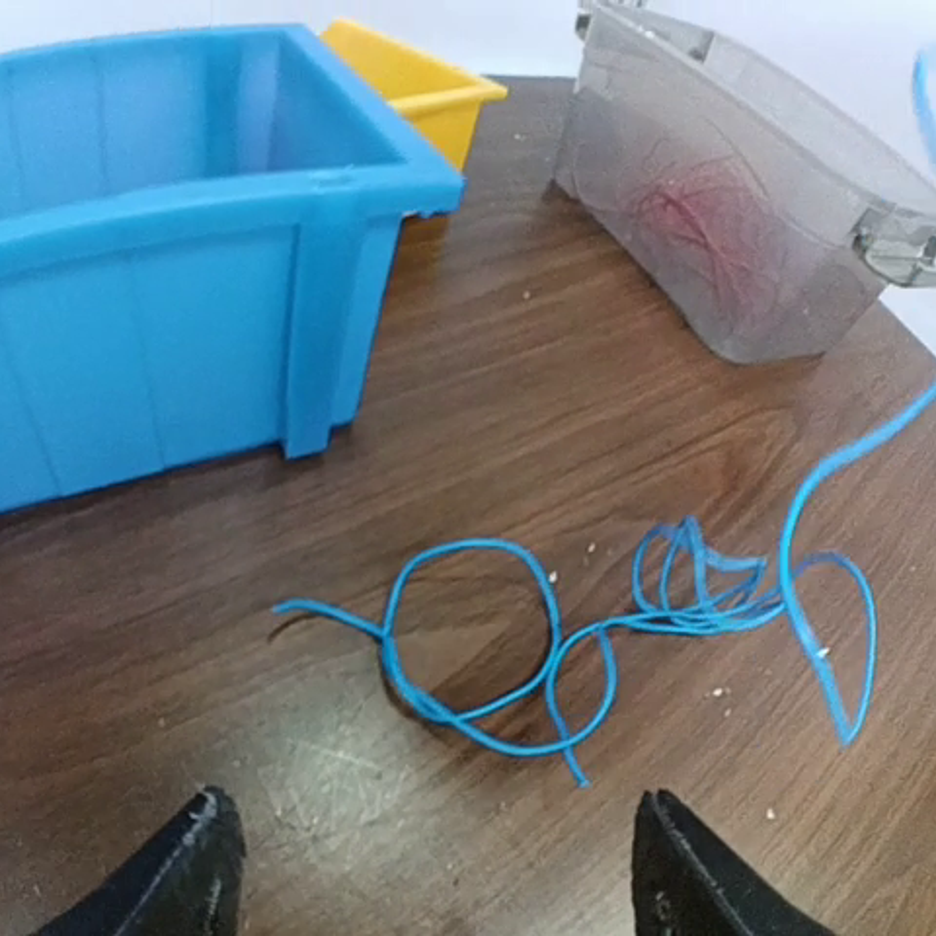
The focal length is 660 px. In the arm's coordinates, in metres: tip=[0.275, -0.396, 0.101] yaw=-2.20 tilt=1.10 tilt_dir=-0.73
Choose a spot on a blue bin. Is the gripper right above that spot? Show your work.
Blue bin: pixel (90, 264)
Where the gripper would land: (369, 870)
Gap right in the image ≈ -0.090 m
Gap up in the image ≈ 0.111 m
Image right, in the arm's axes = (cos(yaw), sin(yaw)) = (cos(-2.20), sin(-2.20)) = (-0.589, -0.808)
Image up, in the arm's axes = (-sin(yaw), cos(yaw)) = (0.808, -0.589)
Move = gap right * image right + gap up * image up = -0.090 * (-0.589, -0.808) + 0.111 * (0.808, -0.589) = (0.143, 0.007) m
Goal = tip + move = (0.275, -0.396) + (0.143, 0.007) = (0.418, -0.389) m
Distance to move = sqrt(0.143^2 + 0.007^2) = 0.143 m
Lined up (within 0.02 m)? 0.143 >= 0.02, so no
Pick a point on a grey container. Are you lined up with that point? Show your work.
Grey container: pixel (757, 203)
Where the gripper would land: (369, 870)
Gap right in the image ≈ 0.155 m
Gap up in the image ≈ 0.261 m
Image right, in the arm's axes = (cos(yaw), sin(yaw)) = (cos(-2.20), sin(-2.20)) = (-0.589, -0.808)
Image up, in the arm's axes = (-sin(yaw), cos(yaw)) = (0.808, -0.589)
Move = gap right * image right + gap up * image up = 0.155 * (-0.589, -0.808) + 0.261 * (0.808, -0.589) = (0.120, -0.279) m
Goal = tip + move = (0.275, -0.396) + (0.120, -0.279) = (0.395, -0.675) m
Distance to move = sqrt(0.120^2 + (-0.279)^2) = 0.304 m
Lined up (within 0.02 m)? 0.304 >= 0.02, so no
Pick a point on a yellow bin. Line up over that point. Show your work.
Yellow bin: pixel (441, 98)
Where the gripper would land: (369, 870)
Gap right in the image ≈ 0.000 m
Gap up in the image ≈ 0.309 m
Image right, in the arm's axes = (cos(yaw), sin(yaw)) = (cos(-2.20), sin(-2.20)) = (-0.589, -0.808)
Image up, in the arm's axes = (-sin(yaw), cos(yaw)) = (0.808, -0.589)
Move = gap right * image right + gap up * image up = 0.000 * (-0.589, -0.808) + 0.309 * (0.808, -0.589) = (0.250, -0.182) m
Goal = tip + move = (0.275, -0.396) + (0.250, -0.182) = (0.525, -0.578) m
Distance to move = sqrt(0.250^2 + (-0.182)^2) = 0.309 m
Already lined up (within 0.02 m)? 0.309 >= 0.02, so no
